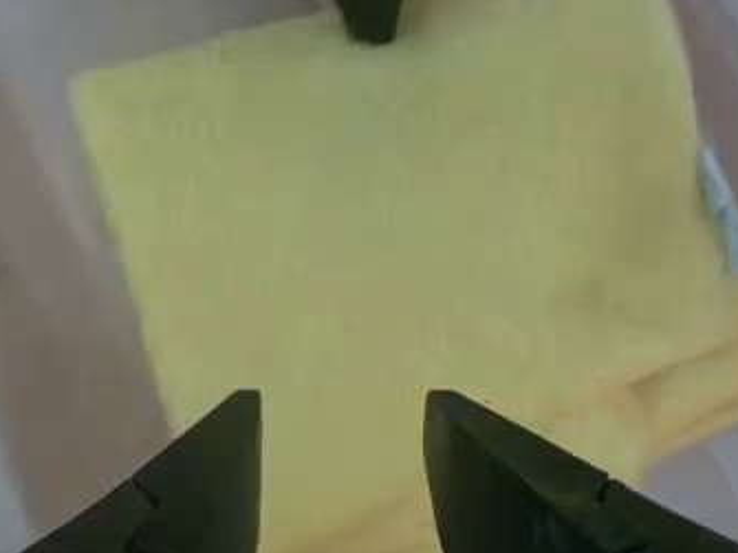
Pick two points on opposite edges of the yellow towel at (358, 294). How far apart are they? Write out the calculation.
Real size ≈ 16.1 cm
Opposite edges: (157, 383), (701, 144)
Size in the image = √((701 − 157)² + (383 − 144)²) = 594 px
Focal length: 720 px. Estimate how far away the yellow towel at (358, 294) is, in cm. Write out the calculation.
Distance from the camera = focal length × real size / size in the image = 720 × 16.1 / 594 = 19.5 cm
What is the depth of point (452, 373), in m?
0.19
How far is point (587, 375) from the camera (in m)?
0.19
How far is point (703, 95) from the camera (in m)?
0.23
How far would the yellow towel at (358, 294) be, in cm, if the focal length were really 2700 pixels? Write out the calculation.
Distance from the camera = focal length × real size / size in the image = 2700 × 16.1 / 594 = 73.2 cm
